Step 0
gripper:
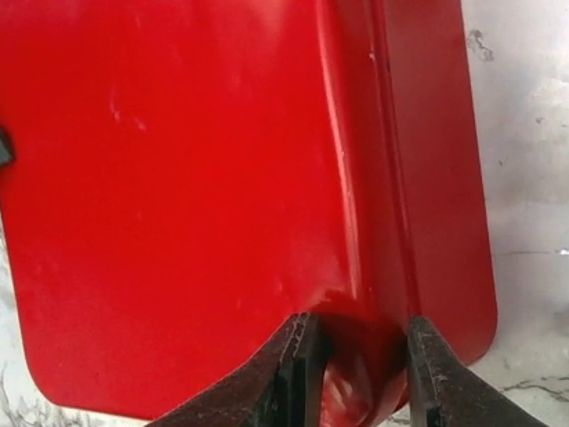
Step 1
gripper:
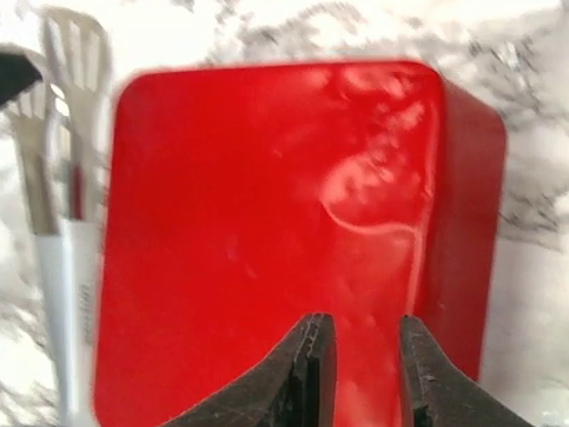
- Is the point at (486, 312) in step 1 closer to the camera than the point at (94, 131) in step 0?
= no
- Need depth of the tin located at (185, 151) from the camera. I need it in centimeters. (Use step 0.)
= 18.0
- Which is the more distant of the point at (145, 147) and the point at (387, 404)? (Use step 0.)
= point at (145, 147)
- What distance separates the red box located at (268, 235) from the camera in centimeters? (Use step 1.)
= 25.1
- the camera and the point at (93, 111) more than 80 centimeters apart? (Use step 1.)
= no
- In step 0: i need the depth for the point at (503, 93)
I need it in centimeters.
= 18.6
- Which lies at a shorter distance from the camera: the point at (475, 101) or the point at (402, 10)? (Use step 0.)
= point at (402, 10)
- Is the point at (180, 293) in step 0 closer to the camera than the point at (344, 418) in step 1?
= yes
